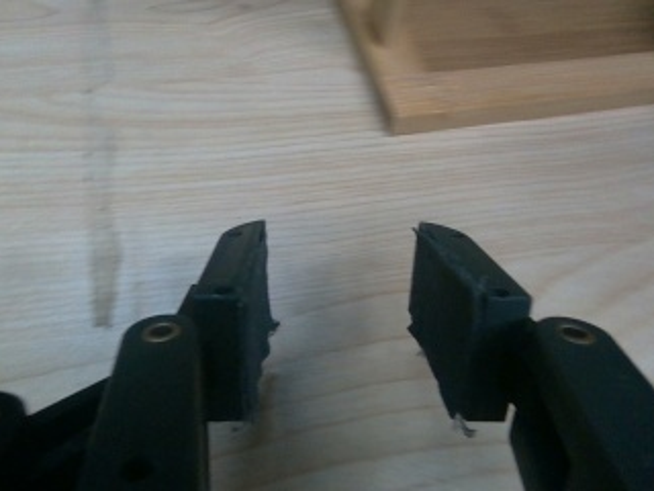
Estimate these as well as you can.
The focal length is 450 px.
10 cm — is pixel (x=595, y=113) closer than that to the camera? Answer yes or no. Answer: no
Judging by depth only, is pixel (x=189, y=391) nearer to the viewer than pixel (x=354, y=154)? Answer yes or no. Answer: yes
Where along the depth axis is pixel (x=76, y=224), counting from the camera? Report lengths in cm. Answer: 13.2
